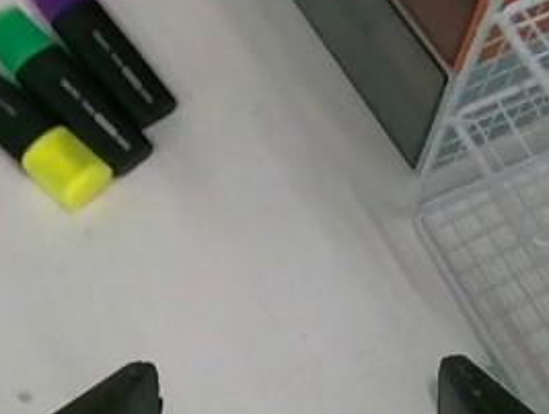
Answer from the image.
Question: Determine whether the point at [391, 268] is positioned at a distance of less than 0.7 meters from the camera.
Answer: yes

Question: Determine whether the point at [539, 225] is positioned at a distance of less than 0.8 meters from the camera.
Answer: yes

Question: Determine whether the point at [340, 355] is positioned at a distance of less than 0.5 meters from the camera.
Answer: yes

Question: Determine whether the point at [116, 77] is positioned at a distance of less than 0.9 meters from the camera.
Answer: yes

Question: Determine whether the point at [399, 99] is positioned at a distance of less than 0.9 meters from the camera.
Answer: yes

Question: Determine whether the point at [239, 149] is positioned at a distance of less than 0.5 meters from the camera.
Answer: yes

